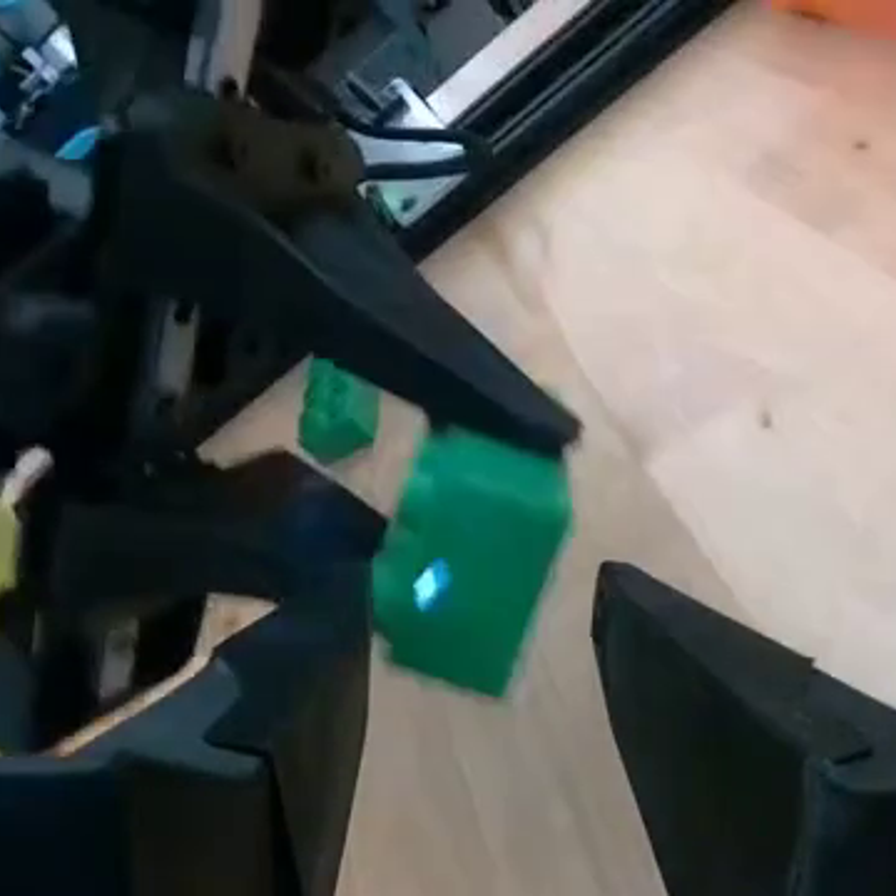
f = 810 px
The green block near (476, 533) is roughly 2.3cm across.
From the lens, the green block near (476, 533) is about 11.0cm away.
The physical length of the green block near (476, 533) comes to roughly 3.5cm.
